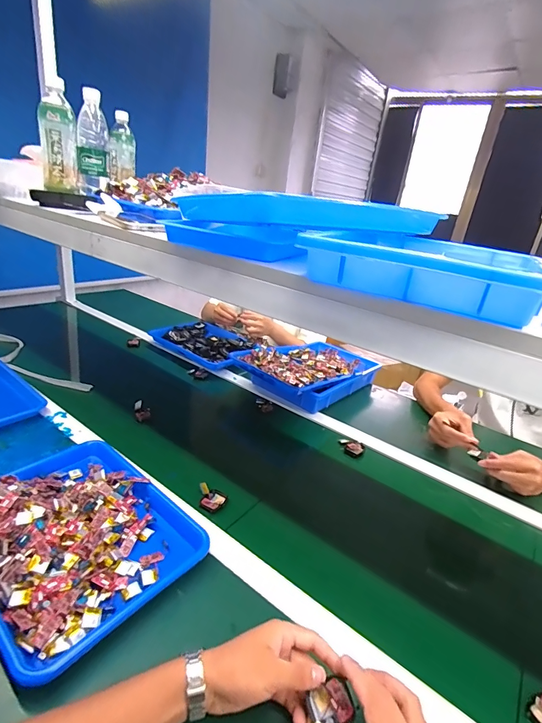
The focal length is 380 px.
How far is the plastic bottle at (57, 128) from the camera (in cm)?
70.4
